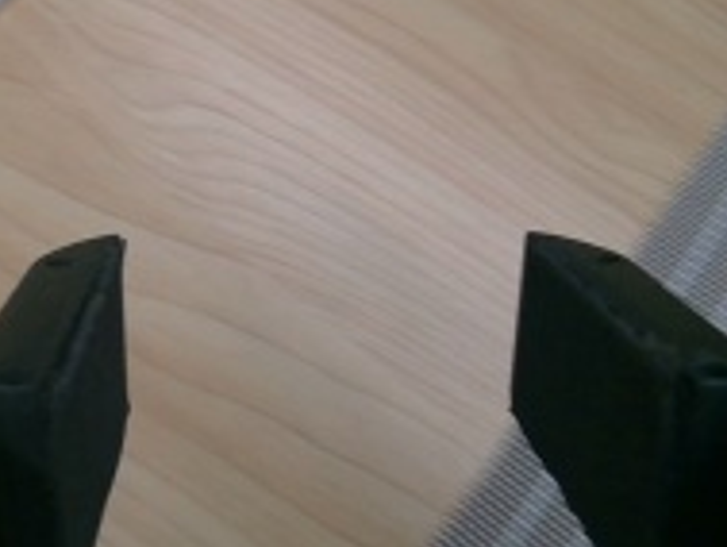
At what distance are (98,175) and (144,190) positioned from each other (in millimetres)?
13

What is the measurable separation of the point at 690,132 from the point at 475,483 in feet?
0.37

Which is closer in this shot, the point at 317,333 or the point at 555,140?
the point at 317,333

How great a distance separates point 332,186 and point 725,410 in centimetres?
15.3

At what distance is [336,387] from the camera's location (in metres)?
0.20

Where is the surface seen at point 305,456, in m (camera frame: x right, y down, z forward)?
(-0.014, 0.041, 0.191)

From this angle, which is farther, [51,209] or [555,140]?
[555,140]

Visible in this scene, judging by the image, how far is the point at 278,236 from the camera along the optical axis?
21.0cm

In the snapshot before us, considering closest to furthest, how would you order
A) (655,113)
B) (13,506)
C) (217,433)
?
(13,506)
(217,433)
(655,113)

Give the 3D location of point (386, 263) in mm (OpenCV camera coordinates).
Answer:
(5, -3, 211)

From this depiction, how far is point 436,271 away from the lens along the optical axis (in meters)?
0.21

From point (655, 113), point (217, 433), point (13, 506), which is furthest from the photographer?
point (655, 113)

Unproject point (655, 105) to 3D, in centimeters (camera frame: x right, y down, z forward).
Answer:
(7.8, -4.6, 23.8)

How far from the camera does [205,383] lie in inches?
7.62

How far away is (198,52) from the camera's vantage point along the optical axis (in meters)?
0.23

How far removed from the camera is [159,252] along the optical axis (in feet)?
0.67

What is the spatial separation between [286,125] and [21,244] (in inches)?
2.98

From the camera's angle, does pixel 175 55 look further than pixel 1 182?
Yes

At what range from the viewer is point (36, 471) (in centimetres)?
6.6

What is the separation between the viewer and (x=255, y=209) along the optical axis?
0.21 metres

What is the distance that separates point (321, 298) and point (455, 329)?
0.03 metres

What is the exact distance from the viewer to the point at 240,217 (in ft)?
0.69
